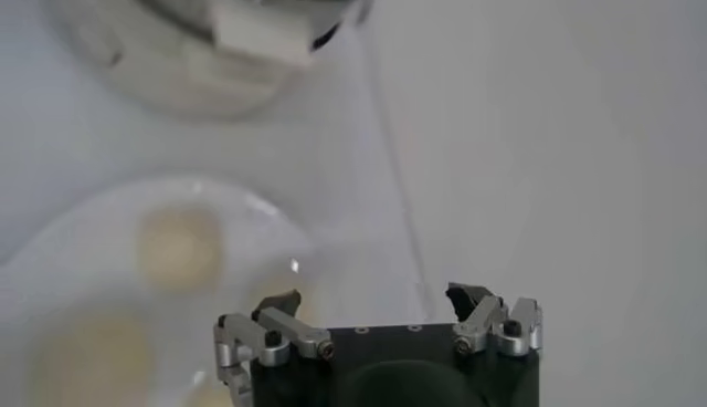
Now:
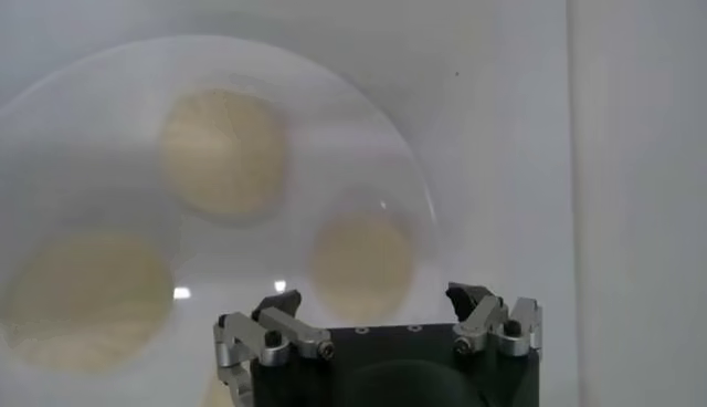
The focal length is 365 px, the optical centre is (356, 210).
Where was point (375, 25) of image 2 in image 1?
[260, 157]
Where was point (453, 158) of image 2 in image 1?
[325, 234]
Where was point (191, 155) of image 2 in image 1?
[150, 255]
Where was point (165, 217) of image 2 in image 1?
[135, 300]
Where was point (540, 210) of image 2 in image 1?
[388, 259]
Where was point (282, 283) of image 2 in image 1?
hidden
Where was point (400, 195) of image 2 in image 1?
[294, 262]
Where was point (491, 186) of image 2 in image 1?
[353, 248]
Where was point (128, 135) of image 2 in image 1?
[107, 247]
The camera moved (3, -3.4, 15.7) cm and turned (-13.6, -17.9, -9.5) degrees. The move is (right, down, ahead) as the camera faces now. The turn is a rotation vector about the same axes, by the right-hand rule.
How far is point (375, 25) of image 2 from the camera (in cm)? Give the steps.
In image 1: (260, 157)
Lens distortion: small
Corrected for the turn = (260, 157) rotated by (13.6, 17.9, 9.5) degrees = (392, 60)
Disparity in y = 60 − 25 = 35 px
Pixels from centre = 60 − 210 = -150 px
Depth = (focal length × move down − pixels from centre × move ahead) ÷ disparity = (365 × (-3.4) − (-150) × 15.7) ÷ 35 = (-1241 − (-2355)) ÷ 35 = 1114 ÷ 35 = 31.8 cm
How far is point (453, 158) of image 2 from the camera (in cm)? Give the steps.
In image 1: (325, 234)
Lens distortion: small
Corrected for the turn = (325, 234) rotated by (13.6, 17.9, 9.5) degrees = (445, 150)
Disparity in x = 445 − 453 = -8 px, too small to triangulate
Depth by eye ≈ 34.3 cm
